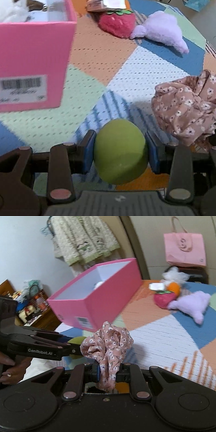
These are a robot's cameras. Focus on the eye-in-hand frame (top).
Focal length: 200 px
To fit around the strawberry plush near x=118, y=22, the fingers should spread 65 millimeters.
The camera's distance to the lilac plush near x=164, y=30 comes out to 347 millimeters.
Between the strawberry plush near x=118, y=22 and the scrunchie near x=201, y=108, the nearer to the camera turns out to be the scrunchie.
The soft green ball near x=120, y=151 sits 122 millimeters from the camera.
